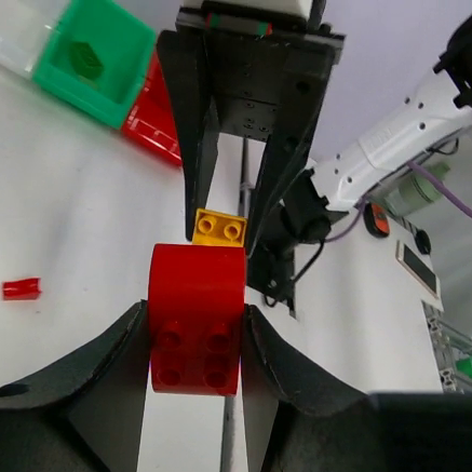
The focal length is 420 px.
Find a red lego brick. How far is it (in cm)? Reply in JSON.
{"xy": [196, 281], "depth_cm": 13.5}
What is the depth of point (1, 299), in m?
0.401
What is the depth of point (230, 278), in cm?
13.6
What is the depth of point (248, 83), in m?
0.224
